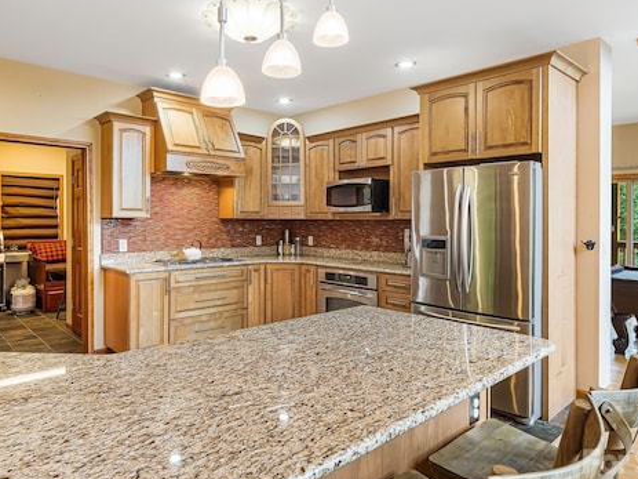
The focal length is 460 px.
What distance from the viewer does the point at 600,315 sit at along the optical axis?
11.4 ft

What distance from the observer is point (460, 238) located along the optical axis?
3.31m

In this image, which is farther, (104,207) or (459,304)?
(104,207)

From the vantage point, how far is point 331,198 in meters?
4.77

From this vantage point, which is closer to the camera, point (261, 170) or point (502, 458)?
point (502, 458)

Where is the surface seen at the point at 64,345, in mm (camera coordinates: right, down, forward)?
(-2655, 1104, 4596)

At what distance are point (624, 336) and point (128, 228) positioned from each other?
504cm

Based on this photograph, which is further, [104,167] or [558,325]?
[104,167]

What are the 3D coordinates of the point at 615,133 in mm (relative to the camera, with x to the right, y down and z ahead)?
(4020, -1451, 6602)

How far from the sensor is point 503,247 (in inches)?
124

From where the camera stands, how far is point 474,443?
142cm

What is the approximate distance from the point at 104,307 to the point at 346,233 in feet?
8.76

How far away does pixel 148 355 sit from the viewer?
4.26 ft

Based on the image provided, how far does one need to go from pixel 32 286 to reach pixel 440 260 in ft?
19.3

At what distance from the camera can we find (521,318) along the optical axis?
3.09 m

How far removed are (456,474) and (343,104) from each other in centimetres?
455

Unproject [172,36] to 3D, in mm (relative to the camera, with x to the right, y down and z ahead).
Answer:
(-1071, -1481, 3274)

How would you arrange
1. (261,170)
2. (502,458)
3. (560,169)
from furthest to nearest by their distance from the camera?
1. (261,170)
2. (560,169)
3. (502,458)

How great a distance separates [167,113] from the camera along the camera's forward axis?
14.0 ft

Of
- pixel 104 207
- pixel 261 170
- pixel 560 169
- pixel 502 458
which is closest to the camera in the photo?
pixel 502 458

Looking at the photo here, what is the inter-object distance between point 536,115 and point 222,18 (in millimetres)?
2255

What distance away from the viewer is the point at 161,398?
39.0 inches

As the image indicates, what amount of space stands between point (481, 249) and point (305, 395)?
2.48 meters
